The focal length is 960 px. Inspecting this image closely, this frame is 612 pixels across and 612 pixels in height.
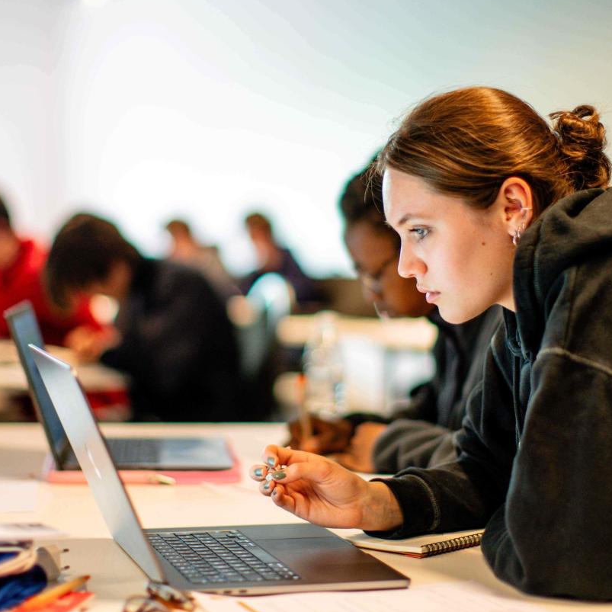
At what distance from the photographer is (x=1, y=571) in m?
0.91

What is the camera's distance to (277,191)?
731 centimetres

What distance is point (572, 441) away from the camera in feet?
3.20

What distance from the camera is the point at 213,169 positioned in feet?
25.9

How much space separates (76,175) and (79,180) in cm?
6

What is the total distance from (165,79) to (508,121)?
7208 mm

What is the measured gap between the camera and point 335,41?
623 centimetres

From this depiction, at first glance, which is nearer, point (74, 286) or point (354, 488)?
point (354, 488)

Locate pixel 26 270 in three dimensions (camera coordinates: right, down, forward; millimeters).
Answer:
(-1143, -143, 3882)

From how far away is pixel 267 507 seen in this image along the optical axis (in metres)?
1.42

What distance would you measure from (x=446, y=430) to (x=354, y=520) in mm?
556

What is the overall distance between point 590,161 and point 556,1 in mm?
1903

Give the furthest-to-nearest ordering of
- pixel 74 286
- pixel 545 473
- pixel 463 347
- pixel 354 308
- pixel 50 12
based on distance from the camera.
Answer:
pixel 50 12, pixel 354 308, pixel 74 286, pixel 463 347, pixel 545 473

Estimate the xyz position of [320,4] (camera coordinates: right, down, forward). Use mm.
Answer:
(97, -2018, 6368)

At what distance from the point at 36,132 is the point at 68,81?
1.87 feet

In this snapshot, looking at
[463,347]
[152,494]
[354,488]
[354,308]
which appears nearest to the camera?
[354,488]

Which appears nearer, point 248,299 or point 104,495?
point 104,495

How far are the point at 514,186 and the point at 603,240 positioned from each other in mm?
192

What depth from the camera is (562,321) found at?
3.26 feet

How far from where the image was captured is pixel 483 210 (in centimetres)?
117

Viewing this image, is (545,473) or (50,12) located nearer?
(545,473)

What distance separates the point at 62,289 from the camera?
9.95ft

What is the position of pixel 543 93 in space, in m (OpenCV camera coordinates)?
(0.68, -0.60, 2.72)
